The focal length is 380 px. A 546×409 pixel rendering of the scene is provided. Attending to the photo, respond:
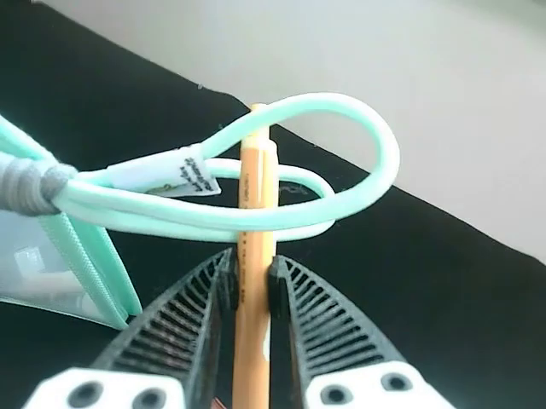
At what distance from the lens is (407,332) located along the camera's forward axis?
347mm

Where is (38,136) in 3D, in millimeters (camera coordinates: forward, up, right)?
(422, 74, -267)

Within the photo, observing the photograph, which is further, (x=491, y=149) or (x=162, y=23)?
(x=162, y=23)

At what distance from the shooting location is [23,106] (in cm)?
45.0

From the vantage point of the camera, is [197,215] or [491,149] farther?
[491,149]

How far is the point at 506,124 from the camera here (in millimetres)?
361

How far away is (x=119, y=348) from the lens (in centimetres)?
8.8

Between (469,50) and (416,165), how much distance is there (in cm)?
13.3

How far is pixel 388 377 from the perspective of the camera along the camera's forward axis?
78 mm

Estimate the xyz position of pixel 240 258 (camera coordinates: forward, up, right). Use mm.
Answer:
(135, -19, -15)

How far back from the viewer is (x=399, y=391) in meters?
0.075

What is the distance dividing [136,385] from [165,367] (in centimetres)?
1.3

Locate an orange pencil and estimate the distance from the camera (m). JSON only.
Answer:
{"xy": [253, 294], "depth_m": 0.133}

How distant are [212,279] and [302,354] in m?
0.040

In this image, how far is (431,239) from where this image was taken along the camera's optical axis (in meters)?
0.432

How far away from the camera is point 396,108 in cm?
40.6

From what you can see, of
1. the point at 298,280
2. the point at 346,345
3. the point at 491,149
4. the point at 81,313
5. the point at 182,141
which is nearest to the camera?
the point at 346,345

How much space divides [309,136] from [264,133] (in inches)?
14.21
